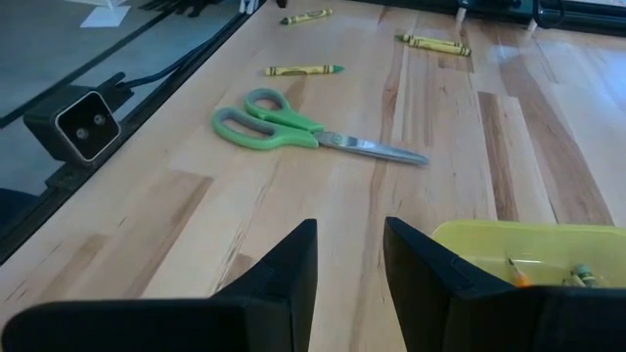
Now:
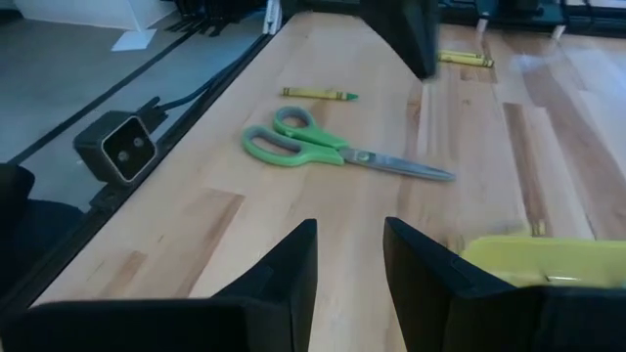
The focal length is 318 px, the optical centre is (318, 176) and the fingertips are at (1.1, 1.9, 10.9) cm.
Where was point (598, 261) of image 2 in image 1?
[563, 245]
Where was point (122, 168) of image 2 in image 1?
[81, 146]
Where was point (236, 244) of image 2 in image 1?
[204, 228]
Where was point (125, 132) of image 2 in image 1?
[84, 108]
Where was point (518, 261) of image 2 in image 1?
[485, 244]
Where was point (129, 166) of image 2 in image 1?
[89, 145]
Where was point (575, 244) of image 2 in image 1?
[541, 229]
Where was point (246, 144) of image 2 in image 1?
[217, 126]
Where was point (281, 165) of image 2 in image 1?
[253, 148]
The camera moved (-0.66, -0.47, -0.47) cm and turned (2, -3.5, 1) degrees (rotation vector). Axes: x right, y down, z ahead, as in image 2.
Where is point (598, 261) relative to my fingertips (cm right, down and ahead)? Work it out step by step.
Match in image 1: (563, 245)
Lens distortion: small
Without the rotation = (563, 245) rotated by (-2, 3.5, -1) degrees = (599, 256)
Parallax in y = 256 - 261 = -5 px, too small to triangulate
Estimated depth ≈ 20.1 cm
Right of the camera ≈ 17.9 cm
Down from the camera ≈ 5.5 cm
Offset = (right, down, depth) - fingertips = (17.9, 5.5, 20.1) - (1.1, 1.9, 10.9) = (16.8, 3.6, 9.2) cm
Between the fingers? no
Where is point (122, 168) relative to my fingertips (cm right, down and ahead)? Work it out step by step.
Match in image 1: (81, 146)
Lens distortion: small, but the point shifts too little to triangulate reliably
Estimated depth ≈ 24.9 cm
Right of the camera ≈ -15.5 cm
Down from the camera ≈ -0.6 cm
Offset = (right, down, depth) - fingertips = (-15.5, -0.6, 24.9) - (1.1, 1.9, 10.9) = (-16.6, -2.5, 14.0) cm
Between the fingers? no
